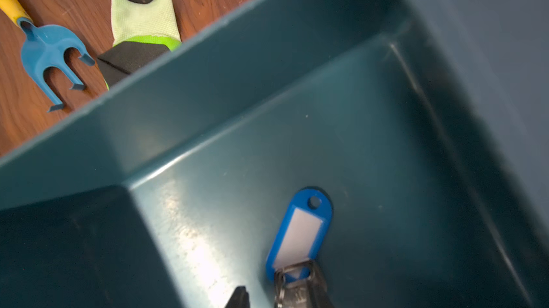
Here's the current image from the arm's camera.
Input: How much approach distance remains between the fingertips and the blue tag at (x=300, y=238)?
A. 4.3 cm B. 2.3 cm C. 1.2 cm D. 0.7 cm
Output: B. 2.3 cm
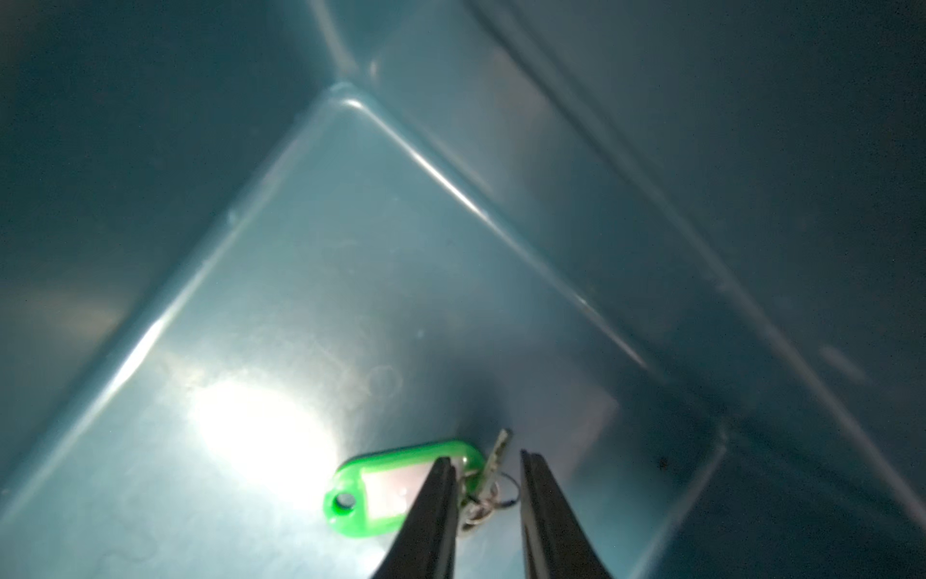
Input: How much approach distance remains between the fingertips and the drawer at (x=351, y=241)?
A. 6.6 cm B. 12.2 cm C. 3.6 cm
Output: C. 3.6 cm
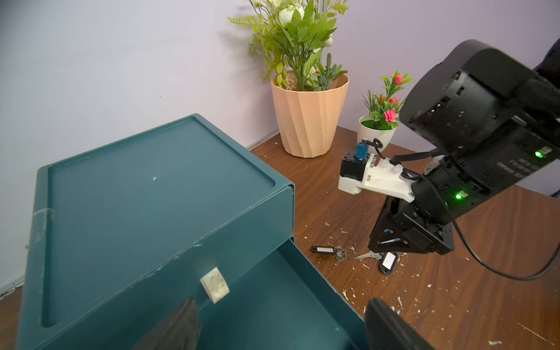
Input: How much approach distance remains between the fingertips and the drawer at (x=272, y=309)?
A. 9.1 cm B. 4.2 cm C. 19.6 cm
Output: A. 9.1 cm
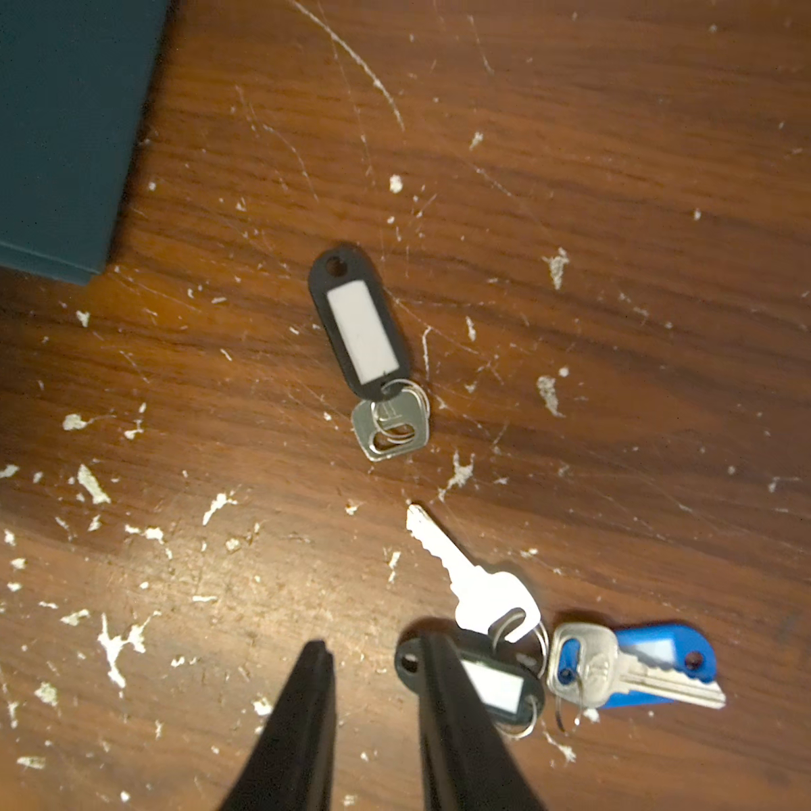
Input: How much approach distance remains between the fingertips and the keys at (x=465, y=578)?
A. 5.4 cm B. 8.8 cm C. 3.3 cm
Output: A. 5.4 cm
